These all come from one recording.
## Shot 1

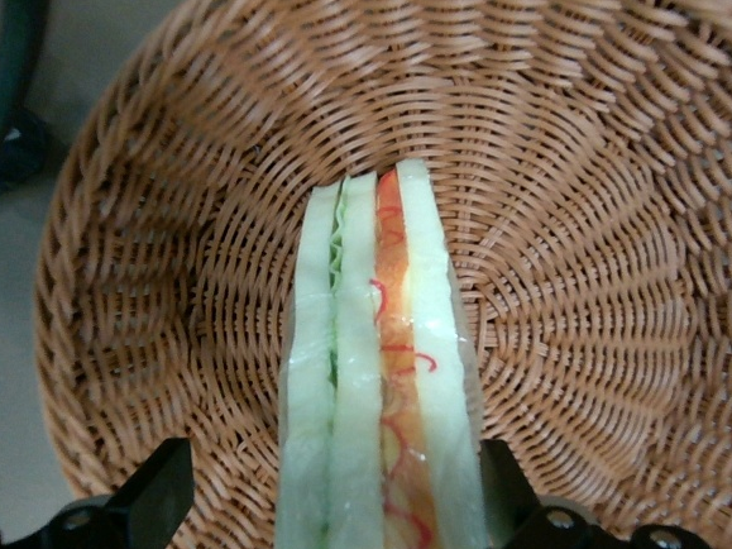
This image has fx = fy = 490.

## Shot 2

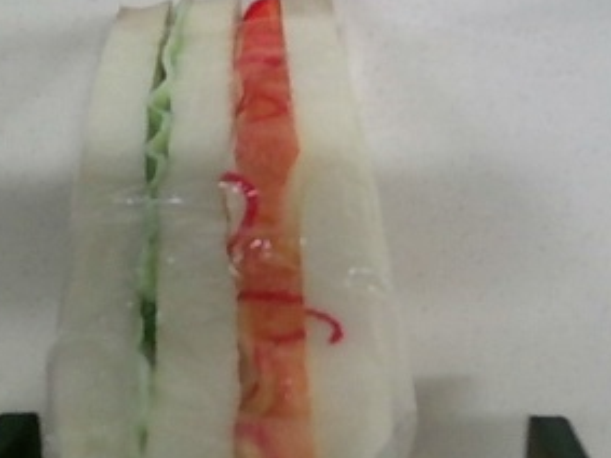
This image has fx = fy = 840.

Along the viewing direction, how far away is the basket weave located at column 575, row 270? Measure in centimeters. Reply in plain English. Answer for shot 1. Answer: Approximately 20.2 cm.
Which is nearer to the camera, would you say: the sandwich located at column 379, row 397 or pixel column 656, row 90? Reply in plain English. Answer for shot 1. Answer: That's the sandwich located at column 379, row 397.
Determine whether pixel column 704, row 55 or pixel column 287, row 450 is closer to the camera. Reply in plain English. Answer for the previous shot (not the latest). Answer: Pixel column 287, row 450 is nearer the lens.
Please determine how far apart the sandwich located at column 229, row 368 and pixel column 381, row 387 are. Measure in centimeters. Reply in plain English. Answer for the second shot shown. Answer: About 2.2 cm apart.
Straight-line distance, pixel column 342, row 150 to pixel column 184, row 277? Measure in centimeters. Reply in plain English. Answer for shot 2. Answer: approx 3.5 cm
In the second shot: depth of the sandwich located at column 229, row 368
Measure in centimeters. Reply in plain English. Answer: Estimated at 12.6 cm.
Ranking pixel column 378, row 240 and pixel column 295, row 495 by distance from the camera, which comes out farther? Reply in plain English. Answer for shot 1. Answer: Probably pixel column 378, row 240.
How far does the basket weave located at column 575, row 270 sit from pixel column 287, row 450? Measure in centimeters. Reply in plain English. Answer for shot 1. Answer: It comes to 14.0 cm.
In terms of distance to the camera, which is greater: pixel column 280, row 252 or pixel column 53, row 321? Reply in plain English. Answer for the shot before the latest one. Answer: That's pixel column 280, row 252.
